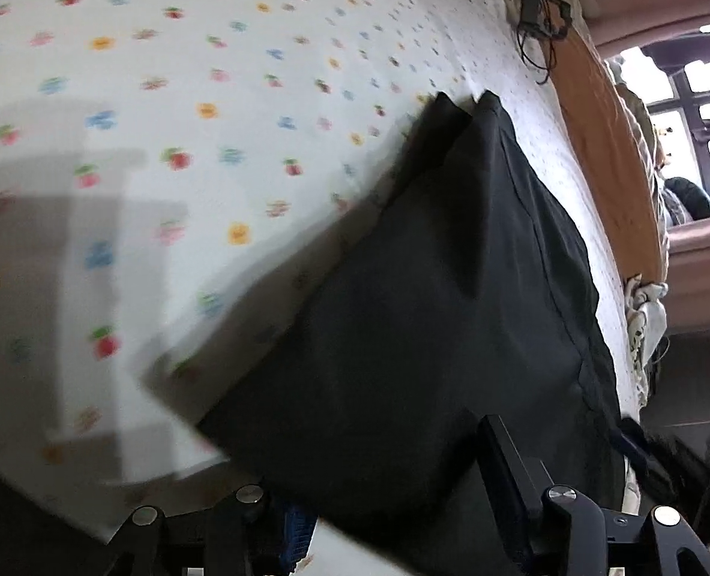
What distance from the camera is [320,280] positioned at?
12.9cm

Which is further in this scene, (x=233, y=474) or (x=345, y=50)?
(x=345, y=50)

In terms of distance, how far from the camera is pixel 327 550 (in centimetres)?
10.2

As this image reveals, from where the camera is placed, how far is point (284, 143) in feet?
0.422

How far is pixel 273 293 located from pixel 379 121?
0.373 feet

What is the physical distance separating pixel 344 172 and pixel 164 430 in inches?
4.56

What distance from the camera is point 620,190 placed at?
0.740 metres

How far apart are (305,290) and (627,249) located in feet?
3.445

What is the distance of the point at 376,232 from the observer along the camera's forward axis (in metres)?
0.134

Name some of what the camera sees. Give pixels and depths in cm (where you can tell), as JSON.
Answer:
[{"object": "white flower-print sheet", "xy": [159, 90], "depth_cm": 9.5}, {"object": "charger", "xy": [535, 15]}]

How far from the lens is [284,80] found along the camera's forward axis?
0.442 ft

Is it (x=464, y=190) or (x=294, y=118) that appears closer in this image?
(x=294, y=118)

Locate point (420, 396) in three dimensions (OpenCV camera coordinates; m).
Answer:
(0.020, 0.034, 0.113)

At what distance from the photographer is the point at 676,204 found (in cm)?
146.4

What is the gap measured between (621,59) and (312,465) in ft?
7.043

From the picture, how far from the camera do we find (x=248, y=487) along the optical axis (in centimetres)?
7.7

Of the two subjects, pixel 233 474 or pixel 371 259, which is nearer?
pixel 233 474

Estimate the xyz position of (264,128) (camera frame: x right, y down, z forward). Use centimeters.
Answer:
(-3.4, -5.8, 12.4)
